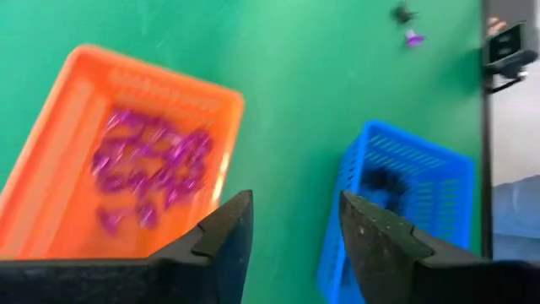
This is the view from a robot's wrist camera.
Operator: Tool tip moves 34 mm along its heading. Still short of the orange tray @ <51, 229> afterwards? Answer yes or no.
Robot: yes
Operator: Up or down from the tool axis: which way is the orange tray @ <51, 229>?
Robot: down
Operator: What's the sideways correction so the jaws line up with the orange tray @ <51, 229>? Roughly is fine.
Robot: left: 16 cm
